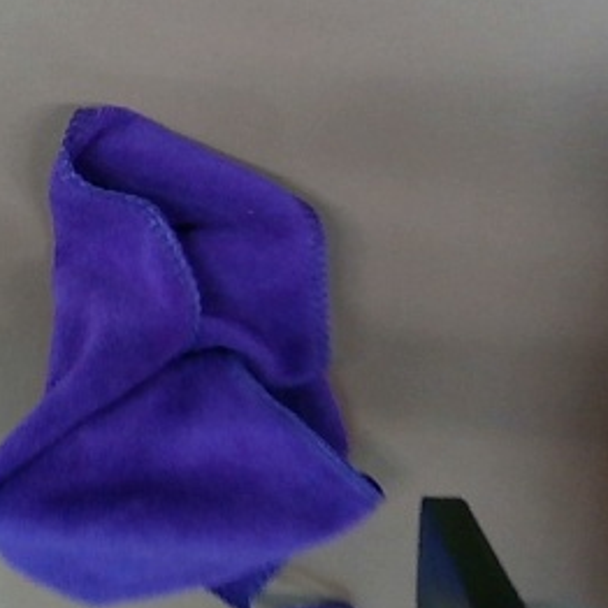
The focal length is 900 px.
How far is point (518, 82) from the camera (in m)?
0.294
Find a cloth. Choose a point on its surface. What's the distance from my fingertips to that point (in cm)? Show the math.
Where the fingertips would meet: at (164, 516), depth ≈ 16.4 cm
Cloth: at (179, 453), depth ≈ 29.2 cm
Forward = object depth - fingertip depth = 29.2 - 16.4 = 12.8 cm
Right of the fingertips ≈ -0.4 cm
Down from the fingertips ≈ 2.6 cm
Distance = sqrt(forward^2 + right^2 + down^2) = sqrt(12.8^2 + (-0.4)^2 + 2.6^2) = 13.1 cm
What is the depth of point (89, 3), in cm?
28.8
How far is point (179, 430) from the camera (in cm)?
29.2
